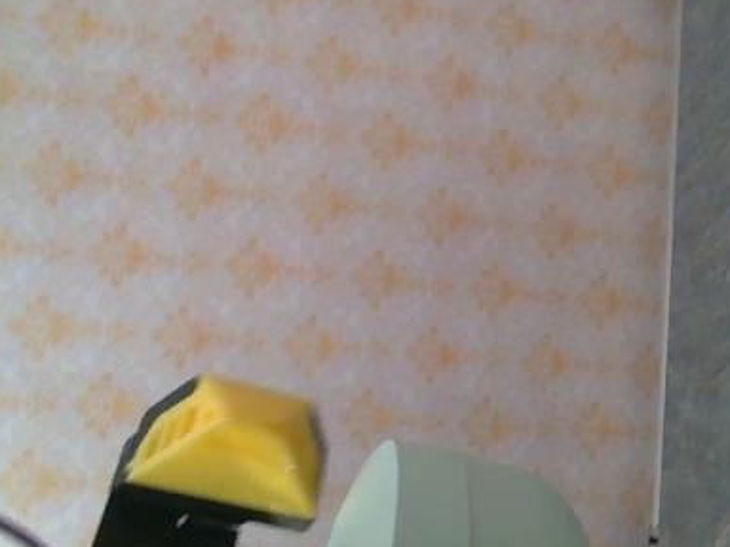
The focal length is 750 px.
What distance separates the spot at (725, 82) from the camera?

about 64.6 centimetres

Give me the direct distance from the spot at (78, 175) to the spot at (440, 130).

about 35.3 centimetres

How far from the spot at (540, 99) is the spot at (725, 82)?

about 20.8 centimetres

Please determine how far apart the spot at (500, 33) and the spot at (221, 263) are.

about 38.3 centimetres

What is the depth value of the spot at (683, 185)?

about 70.3 centimetres

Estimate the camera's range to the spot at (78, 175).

about 74.1 centimetres

